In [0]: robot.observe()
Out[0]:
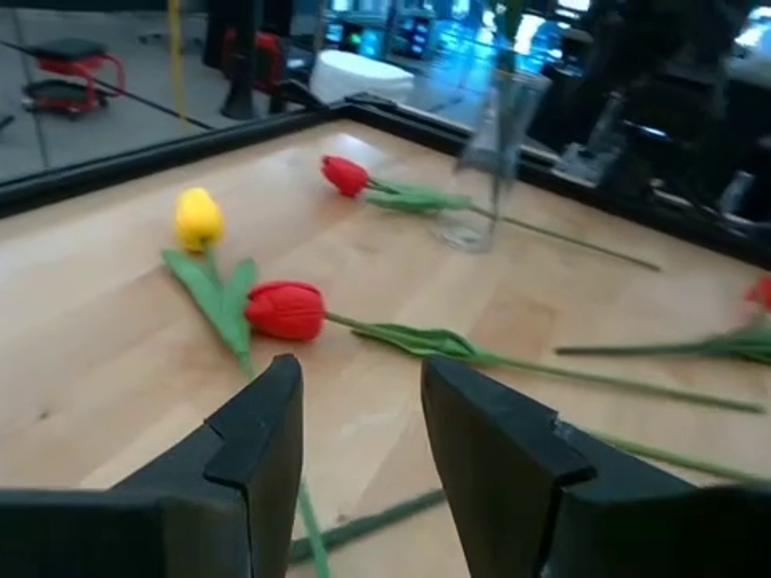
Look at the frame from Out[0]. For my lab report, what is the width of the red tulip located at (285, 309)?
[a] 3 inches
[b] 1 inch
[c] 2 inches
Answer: c
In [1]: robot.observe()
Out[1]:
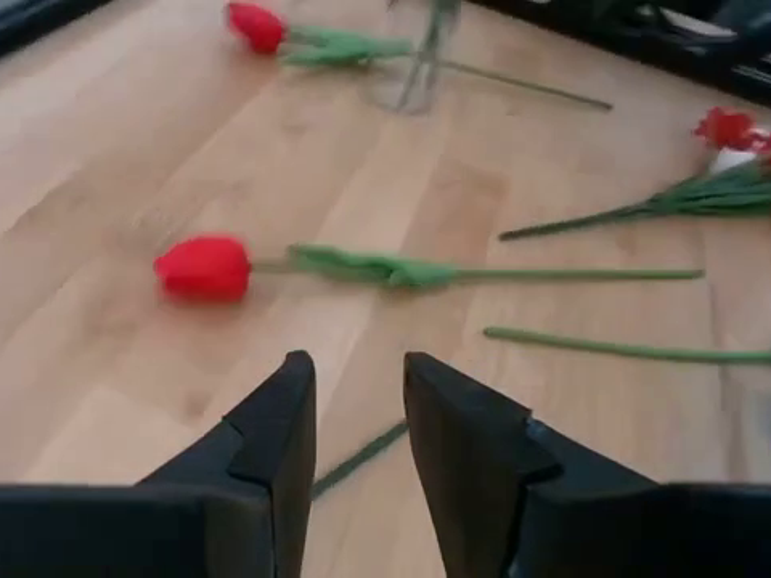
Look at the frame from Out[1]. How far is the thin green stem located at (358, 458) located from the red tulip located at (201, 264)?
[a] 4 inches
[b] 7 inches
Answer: a
